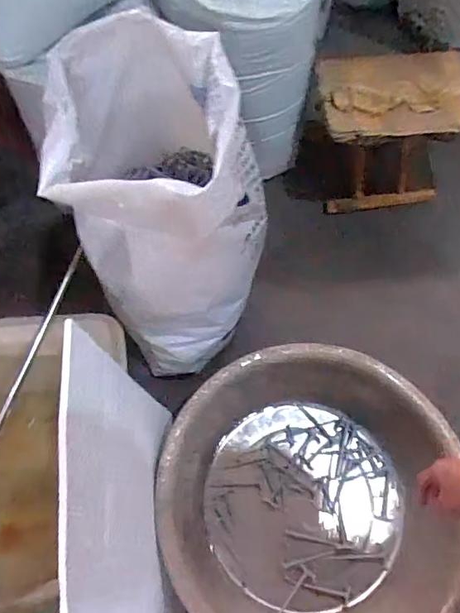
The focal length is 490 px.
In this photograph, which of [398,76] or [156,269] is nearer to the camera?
[156,269]

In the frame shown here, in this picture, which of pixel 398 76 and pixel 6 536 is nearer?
pixel 6 536

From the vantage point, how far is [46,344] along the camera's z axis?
0.883m

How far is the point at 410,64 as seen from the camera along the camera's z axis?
1.259 meters

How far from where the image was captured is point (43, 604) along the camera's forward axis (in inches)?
28.79

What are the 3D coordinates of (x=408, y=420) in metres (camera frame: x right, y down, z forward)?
(0.369, 0.237, 1.012)

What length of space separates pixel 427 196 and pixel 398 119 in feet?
1.061

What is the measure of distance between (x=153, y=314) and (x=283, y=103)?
62.9 centimetres

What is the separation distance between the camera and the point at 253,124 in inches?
46.62

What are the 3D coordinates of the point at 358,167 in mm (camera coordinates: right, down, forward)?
(354, -382, 1363)

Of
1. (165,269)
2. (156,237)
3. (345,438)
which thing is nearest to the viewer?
(156,237)

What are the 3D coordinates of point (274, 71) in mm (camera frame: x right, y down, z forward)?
(96, -514, 1087)

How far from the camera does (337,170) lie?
1362 mm

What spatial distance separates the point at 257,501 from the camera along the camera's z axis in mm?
983

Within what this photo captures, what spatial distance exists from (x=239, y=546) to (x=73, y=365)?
583 millimetres

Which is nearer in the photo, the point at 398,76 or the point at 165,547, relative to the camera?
the point at 165,547

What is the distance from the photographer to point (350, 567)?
0.933 m

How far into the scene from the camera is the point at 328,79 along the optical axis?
3.719 feet

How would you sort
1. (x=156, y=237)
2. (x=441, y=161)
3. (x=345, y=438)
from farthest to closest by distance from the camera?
(x=441, y=161)
(x=345, y=438)
(x=156, y=237)

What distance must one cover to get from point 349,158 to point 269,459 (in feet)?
2.698

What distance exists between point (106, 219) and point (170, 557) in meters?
0.568

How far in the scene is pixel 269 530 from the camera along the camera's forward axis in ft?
3.156

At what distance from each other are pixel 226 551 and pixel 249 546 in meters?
0.047
